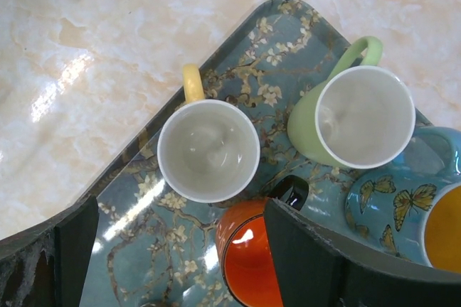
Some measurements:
Direction to move the gripper sideways, away from the tray located at (x=154, y=263): right.
The horizontal direction the orange mug located at (x=245, y=258) must move in the image to reach the tray located at (x=154, y=263) is left.
